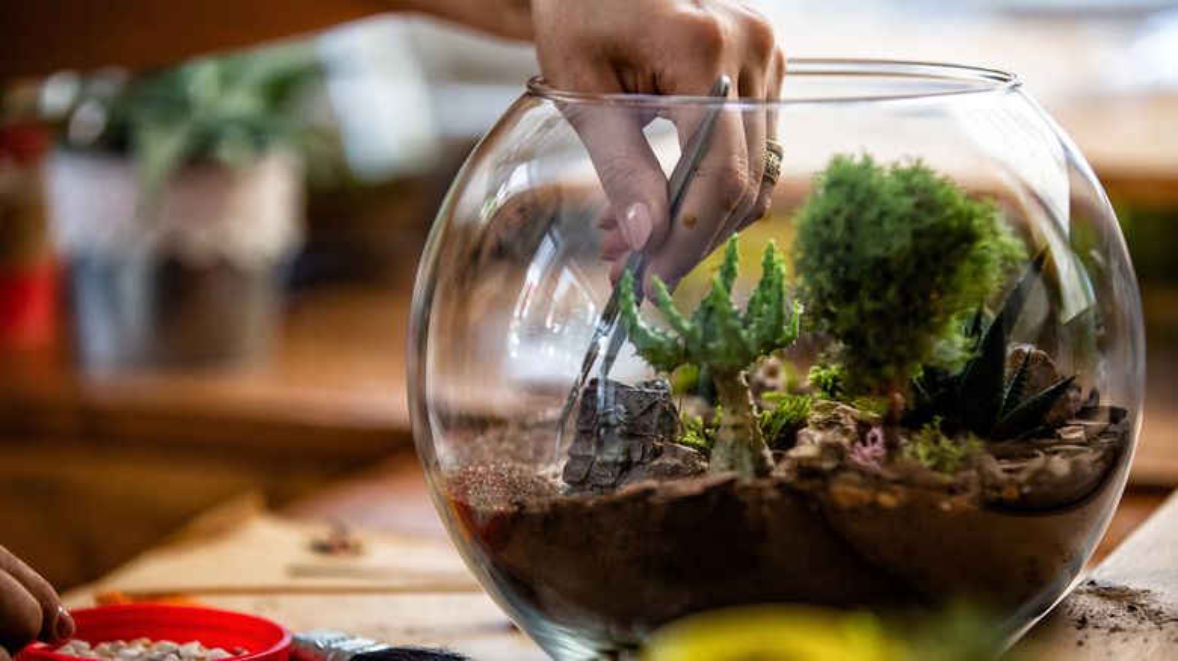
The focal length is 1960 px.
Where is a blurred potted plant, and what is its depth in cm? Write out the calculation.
Position in the image: (181, 204)
Endpoints: (133, 364), (227, 56)
Size in the image = √((227 - 133)² + (364 - 56)²) = 322 px
Real size ≈ 24.9 cm
Distance from the camera = focal length × real size / size in the image = 1960 × 24.9 / 322 = 151.6 cm
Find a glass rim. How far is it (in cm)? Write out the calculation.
Position in the image: (817, 67)
Endpoints: (532, 94), (1017, 76)
Size in the image = √((1017 - 532)² + (94 - 76)²) = 485 px
Real size ≈ 17.4 cm
Distance from the camera = focal length × real size / size in the image = 1960 × 17.4 / 485 = 70.3 cm
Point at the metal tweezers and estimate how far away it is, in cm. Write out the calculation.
Position in the image: (642, 260)
Endpoints: (555, 459), (727, 76)
Size in the image = √((727 - 555)² + (459 - 76)²) = 420 px
Real size ≈ 13.2 cm
Distance from the camera = focal length × real size / size in the image = 1960 × 13.2 / 420 = 61.6 cm
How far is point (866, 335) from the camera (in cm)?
59.0
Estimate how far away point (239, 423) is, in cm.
148.9
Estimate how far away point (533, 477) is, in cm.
63.7
